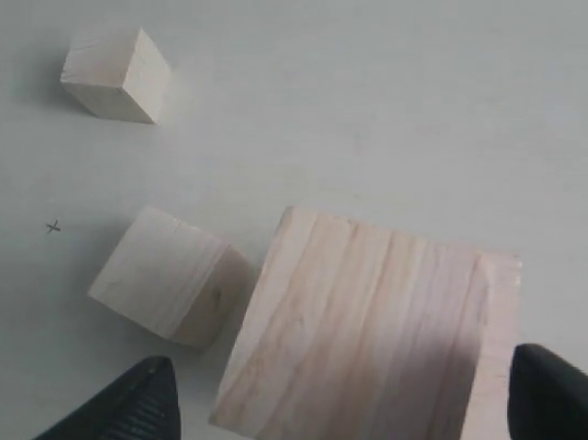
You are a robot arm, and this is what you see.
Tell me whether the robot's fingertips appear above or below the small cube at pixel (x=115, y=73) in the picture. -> below
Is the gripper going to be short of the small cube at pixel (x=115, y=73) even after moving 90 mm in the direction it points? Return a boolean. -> true
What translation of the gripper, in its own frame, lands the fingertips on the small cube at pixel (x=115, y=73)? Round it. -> left by 12 cm, up by 6 cm, forward by 21 cm
